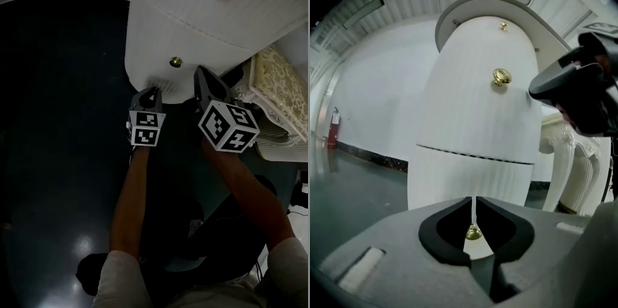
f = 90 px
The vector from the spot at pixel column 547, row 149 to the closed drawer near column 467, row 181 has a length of 17.3 inches.
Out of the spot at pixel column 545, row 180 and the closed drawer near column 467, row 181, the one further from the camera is the spot at pixel column 545, row 180.
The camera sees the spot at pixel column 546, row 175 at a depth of 24.4 inches.
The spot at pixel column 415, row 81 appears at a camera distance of 24.3 inches.
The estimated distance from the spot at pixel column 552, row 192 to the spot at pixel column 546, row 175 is 27.7 inches.
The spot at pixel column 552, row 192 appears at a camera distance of 6.2 inches.
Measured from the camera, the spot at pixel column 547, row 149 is 12.8 inches away.
